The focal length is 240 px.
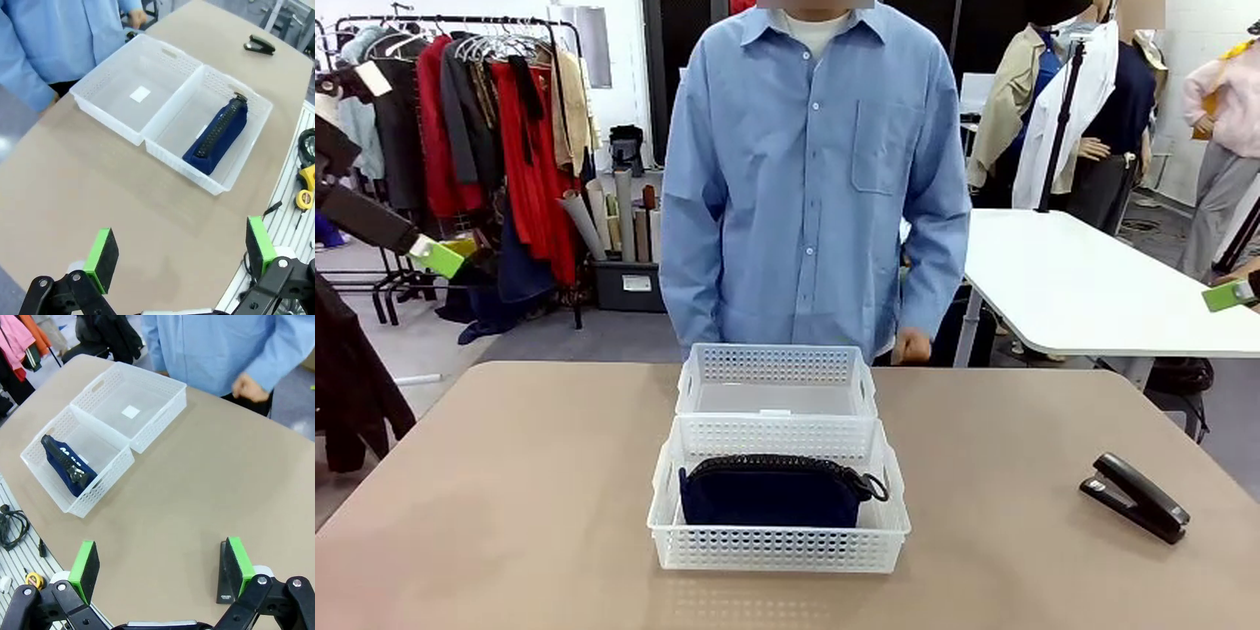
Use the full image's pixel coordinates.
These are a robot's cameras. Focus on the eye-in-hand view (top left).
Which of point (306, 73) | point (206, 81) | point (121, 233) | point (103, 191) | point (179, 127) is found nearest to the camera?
point (121, 233)

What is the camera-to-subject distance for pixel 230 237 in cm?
48.5

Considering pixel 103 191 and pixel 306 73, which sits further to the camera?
pixel 306 73

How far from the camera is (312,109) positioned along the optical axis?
2.814 feet

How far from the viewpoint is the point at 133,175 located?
53.2 centimetres

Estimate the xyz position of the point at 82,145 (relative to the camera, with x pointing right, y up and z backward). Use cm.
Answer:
(-18.0, 2.9, -55.2)

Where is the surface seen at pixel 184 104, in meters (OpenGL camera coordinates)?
(0.072, 0.142, -0.620)

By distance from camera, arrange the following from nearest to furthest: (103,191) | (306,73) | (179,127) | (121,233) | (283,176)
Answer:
1. (121,233)
2. (103,191)
3. (179,127)
4. (283,176)
5. (306,73)

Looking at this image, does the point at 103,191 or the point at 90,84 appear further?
the point at 90,84

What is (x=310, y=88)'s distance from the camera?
1946 mm

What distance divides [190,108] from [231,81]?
13.6 cm

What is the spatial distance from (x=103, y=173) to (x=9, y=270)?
316 millimetres

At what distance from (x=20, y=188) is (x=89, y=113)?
252 mm

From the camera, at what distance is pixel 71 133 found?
1.851ft

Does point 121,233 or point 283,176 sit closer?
point 121,233

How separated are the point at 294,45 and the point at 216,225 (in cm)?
263.5

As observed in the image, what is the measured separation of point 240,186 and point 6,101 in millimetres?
1929

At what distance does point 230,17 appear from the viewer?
34.06 inches

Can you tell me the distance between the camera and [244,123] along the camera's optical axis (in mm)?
587

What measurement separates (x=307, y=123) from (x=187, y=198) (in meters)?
0.663

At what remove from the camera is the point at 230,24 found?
32.96 inches

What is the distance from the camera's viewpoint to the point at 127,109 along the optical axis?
606 mm

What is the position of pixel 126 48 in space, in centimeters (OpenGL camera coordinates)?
(-8.8, 30.5, -61.6)
